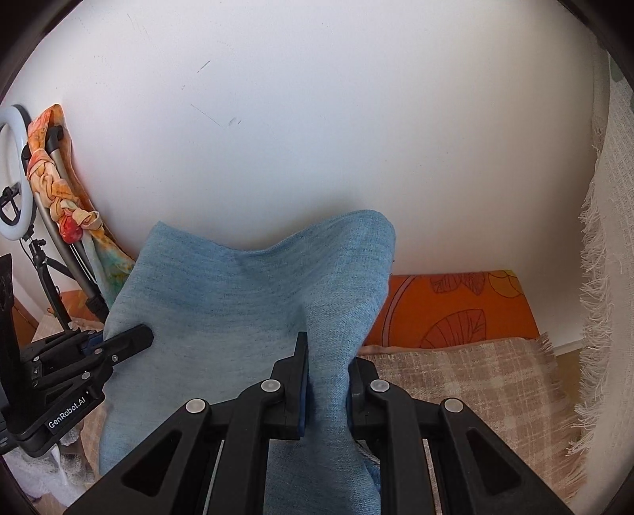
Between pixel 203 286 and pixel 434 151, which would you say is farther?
pixel 203 286

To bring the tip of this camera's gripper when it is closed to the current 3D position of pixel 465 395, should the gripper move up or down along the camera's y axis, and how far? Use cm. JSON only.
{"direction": "down", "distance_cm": 5.5}

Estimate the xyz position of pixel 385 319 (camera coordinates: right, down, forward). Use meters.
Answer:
(0.061, 0.044, 0.218)

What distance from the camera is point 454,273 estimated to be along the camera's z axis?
23.8cm

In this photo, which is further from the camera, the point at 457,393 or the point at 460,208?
the point at 460,208

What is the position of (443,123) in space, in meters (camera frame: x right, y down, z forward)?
(0.086, -0.104, 0.131)

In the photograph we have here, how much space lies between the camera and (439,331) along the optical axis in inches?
7.75

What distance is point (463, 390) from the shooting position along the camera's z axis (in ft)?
0.474

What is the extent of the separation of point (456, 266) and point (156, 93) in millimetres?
323

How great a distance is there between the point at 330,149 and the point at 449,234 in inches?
5.26

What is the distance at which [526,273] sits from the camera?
8.75 inches

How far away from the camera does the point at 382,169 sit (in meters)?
0.168

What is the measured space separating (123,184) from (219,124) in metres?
0.139

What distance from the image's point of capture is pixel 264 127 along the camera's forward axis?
0.150m

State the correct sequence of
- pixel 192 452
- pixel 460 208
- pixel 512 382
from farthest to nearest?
pixel 460 208, pixel 512 382, pixel 192 452

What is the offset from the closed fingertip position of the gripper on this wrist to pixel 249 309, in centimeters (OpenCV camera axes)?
(-5.3, -1.0, 4.5)

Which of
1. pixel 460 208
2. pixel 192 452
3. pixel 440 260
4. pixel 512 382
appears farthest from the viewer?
pixel 440 260

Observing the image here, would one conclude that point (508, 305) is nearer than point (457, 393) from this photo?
No

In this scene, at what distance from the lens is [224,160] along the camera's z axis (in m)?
0.171

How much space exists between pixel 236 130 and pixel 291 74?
0.195ft

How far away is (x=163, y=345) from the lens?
16.1 centimetres

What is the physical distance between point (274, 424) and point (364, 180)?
0.560ft

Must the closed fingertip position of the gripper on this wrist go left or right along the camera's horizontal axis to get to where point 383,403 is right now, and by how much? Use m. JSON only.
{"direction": "right", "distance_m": 0.019}

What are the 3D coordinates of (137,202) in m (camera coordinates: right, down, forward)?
(-0.194, -0.075, 0.201)

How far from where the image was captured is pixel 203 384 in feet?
0.476

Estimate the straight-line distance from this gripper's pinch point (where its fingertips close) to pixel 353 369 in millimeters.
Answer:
41

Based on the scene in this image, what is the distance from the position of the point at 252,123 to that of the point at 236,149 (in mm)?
26
